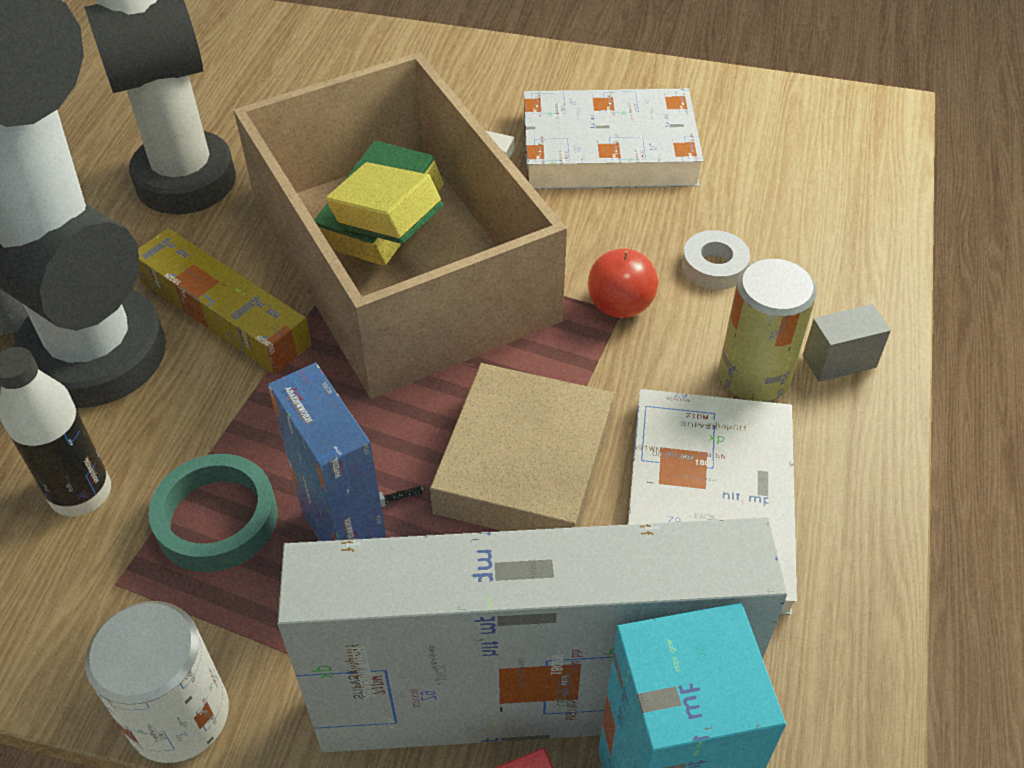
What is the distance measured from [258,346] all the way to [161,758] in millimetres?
372

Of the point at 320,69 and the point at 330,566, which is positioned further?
the point at 320,69

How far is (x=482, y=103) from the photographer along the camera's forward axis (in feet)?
4.243

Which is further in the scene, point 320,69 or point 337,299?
point 320,69

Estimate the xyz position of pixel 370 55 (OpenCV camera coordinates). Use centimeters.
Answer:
(-17.0, -39.5, 135.3)

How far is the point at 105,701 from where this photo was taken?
0.733m

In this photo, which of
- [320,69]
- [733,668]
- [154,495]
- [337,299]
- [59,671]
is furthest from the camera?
[320,69]

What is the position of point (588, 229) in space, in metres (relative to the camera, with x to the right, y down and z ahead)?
(0.079, -0.159, 1.159)

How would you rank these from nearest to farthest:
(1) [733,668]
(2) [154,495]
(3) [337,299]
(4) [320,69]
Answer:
(1) [733,668] → (2) [154,495] → (3) [337,299] → (4) [320,69]

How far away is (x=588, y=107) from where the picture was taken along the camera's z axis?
1.232m

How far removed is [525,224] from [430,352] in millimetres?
151

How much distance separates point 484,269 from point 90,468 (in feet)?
1.195

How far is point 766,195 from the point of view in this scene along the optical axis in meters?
1.191

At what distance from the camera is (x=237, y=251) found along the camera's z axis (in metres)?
1.139

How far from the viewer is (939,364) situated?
2.240 meters

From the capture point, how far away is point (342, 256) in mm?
1128

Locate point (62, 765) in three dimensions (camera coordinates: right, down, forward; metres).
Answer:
(-0.692, 0.587, 1.731)

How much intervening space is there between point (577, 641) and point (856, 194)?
0.692 meters

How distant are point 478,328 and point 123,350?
12.56 inches

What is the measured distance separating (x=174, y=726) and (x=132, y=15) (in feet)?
2.104

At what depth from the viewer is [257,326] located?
102.0 centimetres

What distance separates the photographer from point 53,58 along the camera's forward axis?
0.797 meters

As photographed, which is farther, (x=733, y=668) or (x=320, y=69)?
(x=320, y=69)
